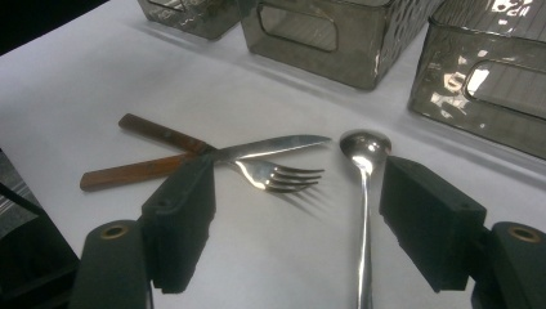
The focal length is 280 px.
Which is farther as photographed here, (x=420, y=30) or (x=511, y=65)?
(x=420, y=30)

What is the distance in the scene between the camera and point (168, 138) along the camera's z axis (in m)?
0.241

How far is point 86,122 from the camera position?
0.285 meters

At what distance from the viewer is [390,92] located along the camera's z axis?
0.805 feet

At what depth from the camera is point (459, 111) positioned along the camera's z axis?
197 millimetres

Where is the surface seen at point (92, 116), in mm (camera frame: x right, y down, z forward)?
(-189, -40, 291)

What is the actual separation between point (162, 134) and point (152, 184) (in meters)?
0.046

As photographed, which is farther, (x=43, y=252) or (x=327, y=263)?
(x=43, y=252)

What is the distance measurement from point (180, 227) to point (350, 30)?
198mm

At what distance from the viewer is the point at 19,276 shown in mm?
268

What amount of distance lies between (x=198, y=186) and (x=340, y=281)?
11.9 centimetres

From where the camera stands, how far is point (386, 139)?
8.31 inches

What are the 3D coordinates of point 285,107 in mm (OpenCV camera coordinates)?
(11, -43, 254)

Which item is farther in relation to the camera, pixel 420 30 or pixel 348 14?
pixel 420 30

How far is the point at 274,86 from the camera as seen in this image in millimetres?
274

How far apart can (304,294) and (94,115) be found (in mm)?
271

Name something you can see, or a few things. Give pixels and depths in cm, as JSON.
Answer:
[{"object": "wooden-handled fork", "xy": [273, 175], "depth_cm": 20.9}, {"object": "spoon", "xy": [365, 155], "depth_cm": 20.7}]

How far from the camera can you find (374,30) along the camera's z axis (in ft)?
0.662
